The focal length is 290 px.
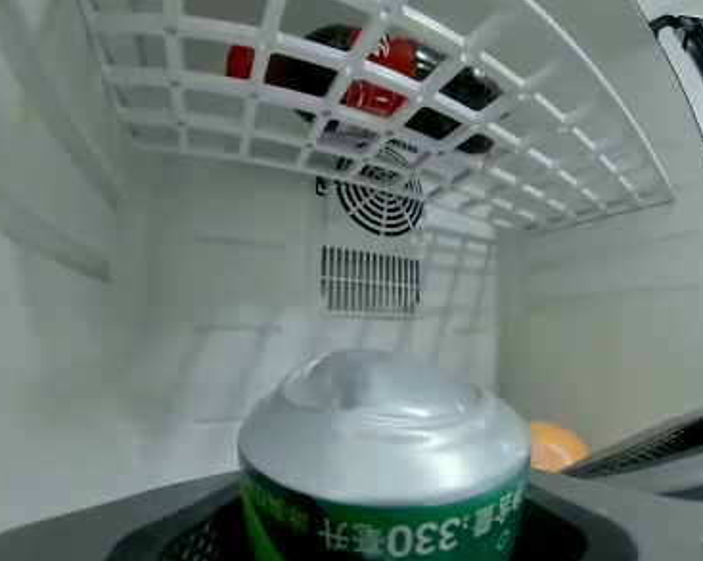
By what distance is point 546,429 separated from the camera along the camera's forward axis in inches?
5.93

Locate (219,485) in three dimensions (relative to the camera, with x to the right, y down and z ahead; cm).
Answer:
(-4.7, 6.8, 8.0)

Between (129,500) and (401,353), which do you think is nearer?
(129,500)

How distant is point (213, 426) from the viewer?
0.536ft

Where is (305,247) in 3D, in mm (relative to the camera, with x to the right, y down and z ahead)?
(-33, -24, 209)

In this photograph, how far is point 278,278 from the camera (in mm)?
198

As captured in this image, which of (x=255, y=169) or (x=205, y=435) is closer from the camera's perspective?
(x=205, y=435)

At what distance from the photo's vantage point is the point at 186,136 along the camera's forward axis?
15.0 cm

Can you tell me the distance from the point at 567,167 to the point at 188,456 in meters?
0.308

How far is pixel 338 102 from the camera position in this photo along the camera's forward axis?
0.429 ft

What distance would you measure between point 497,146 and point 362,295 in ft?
0.458

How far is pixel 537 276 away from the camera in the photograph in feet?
0.859

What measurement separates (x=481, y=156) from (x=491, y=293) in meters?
0.155

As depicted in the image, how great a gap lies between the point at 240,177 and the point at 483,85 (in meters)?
0.167

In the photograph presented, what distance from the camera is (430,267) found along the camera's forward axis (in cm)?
25.3

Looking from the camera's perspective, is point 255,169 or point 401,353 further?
point 401,353

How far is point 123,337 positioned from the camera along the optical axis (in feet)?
0.484

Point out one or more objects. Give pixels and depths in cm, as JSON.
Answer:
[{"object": "red-labelled bottle", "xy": [372, 92], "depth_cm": 13.9}]
